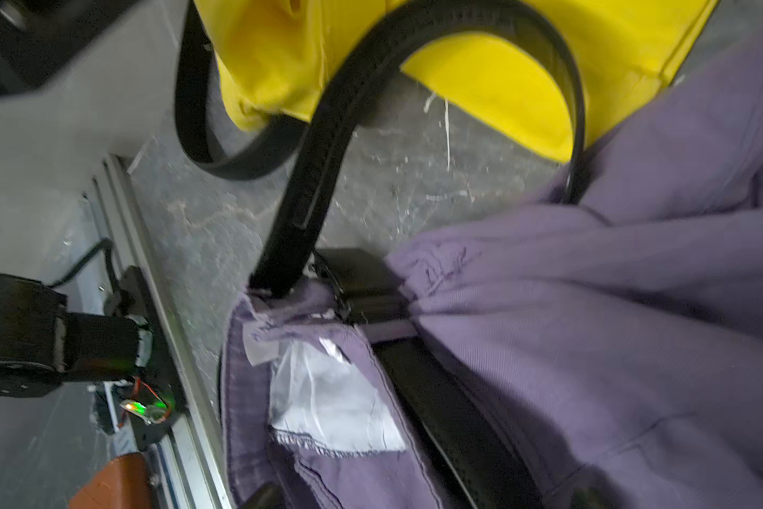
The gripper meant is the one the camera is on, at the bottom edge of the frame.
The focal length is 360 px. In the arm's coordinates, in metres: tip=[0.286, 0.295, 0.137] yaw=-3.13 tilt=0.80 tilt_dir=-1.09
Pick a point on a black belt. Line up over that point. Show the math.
Black belt: at (484, 483)
Going straight down, the gripper lands at: (492, 463)
Error right in the image ≈ -0.002 m
Error up in the image ≈ -0.006 m
Image right, in the arm's axes = (cos(yaw), sin(yaw)) = (cos(-3.13), sin(-3.13)) = (-1.000, -0.012)
Image up, in the arm's axes = (-sin(yaw), cos(yaw)) = (0.012, -1.000)
Move = error right × image right + error up × image up = -0.002 × (-1.000, -0.012) + (-0.006) × (0.012, -1.000) = (0.002, 0.006) m
Goal = tip + move = (0.286, 0.295) + (0.002, 0.006) = (0.288, 0.301) m
Length of the move = √(0.002² + 0.006²) = 0.006 m
Already lined up (within 0.02 m)? 0.006 < 0.02, so yes
